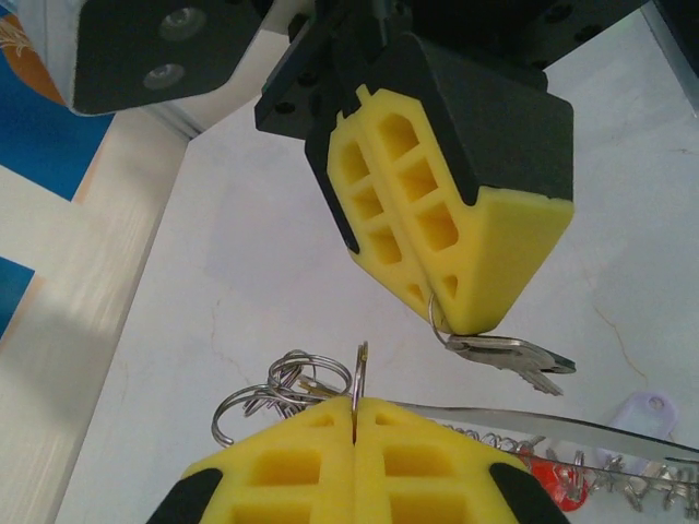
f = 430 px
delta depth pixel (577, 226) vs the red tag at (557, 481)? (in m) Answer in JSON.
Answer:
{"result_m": 0.07}
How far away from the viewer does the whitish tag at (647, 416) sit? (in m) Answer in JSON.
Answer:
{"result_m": 0.22}
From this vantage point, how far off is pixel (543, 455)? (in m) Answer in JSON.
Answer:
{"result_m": 0.23}
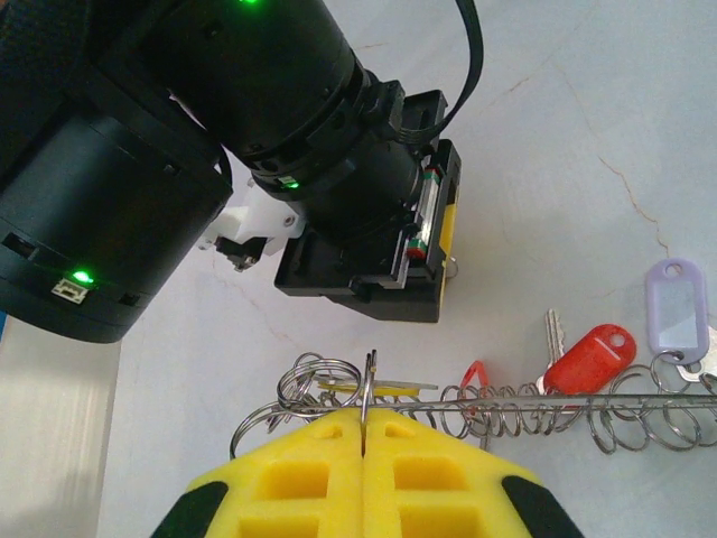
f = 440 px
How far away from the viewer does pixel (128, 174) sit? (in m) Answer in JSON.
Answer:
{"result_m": 0.10}
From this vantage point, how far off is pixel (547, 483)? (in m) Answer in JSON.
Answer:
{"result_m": 0.22}
